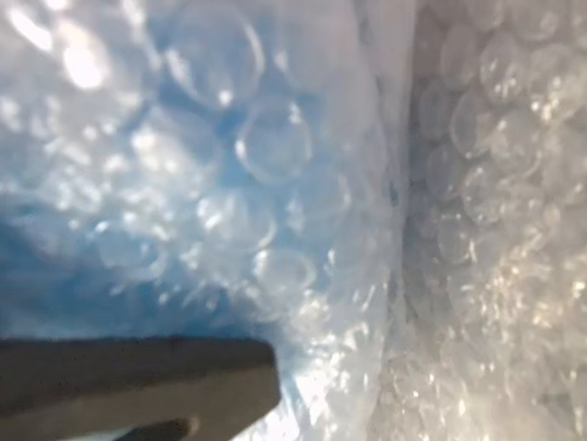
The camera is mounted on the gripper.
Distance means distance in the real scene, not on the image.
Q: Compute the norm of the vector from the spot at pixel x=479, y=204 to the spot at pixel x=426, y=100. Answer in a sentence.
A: The spot at pixel x=479, y=204 and the spot at pixel x=426, y=100 are 2.1 centimetres apart.
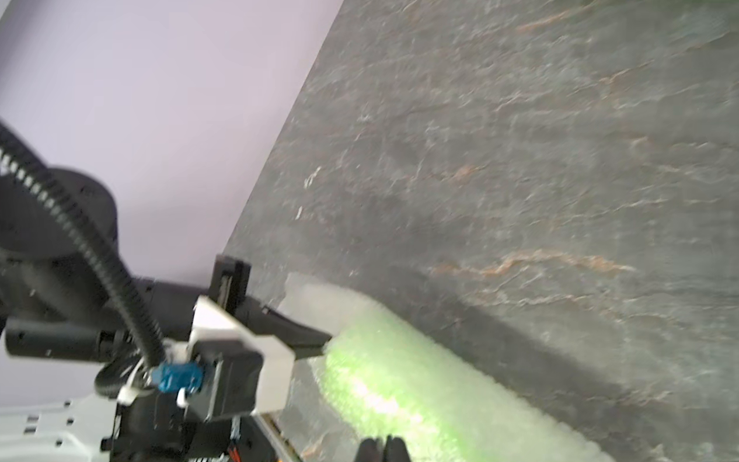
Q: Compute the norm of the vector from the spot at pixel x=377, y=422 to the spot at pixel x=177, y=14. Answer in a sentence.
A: The spot at pixel x=377, y=422 and the spot at pixel x=177, y=14 are 62.6 centimetres apart.
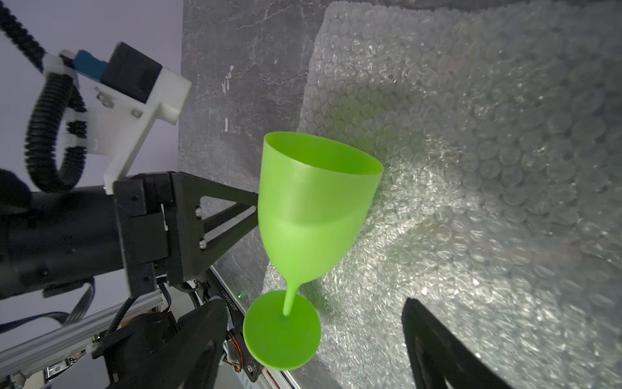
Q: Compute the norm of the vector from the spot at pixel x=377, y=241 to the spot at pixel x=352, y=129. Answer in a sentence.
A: The spot at pixel x=377, y=241 and the spot at pixel x=352, y=129 are 8.8 centimetres apart.
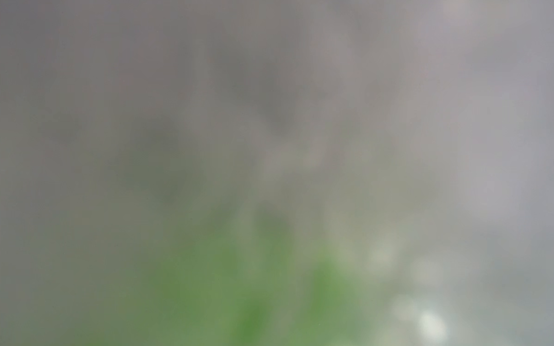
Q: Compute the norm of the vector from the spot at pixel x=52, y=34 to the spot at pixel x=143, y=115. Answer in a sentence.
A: The spot at pixel x=52, y=34 and the spot at pixel x=143, y=115 are 3.1 centimetres apart.
